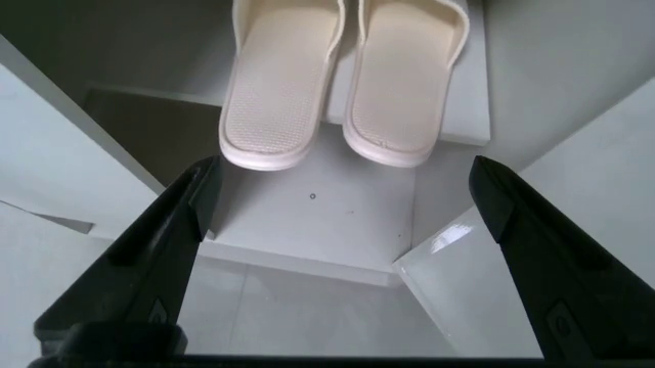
Input: how far away is the slippers located at (x=392, y=90) from the camera in this shot
(Unit: metres) Just the number.
Output: 0.268
Input: What's the depth of the spot at (x=375, y=349) in this frame, in metres? Just the number.
Output: 0.553
Input: How far away from the viewer does the spot at (x=252, y=122) sit, in metres? Just the number.
Output: 0.253
Input: What's the camera-distance offset of the spot at (x=457, y=103) beyond the spot at (x=53, y=122), in metres? Just the number.
Output: 0.077
Input: Give an estimate of the distance between the spot at (x=375, y=349) and the slippers located at (x=392, y=90). (Unit: metres) Just the number.
Output: 0.453
Input: How far back from the lens is the spot at (x=255, y=185), in metres? Just the number.
Output: 0.477
Input: Relative to the camera, is the spot at (x=266, y=286) nearer than the spot at (x=252, y=63)? (Y/N)
Output: N
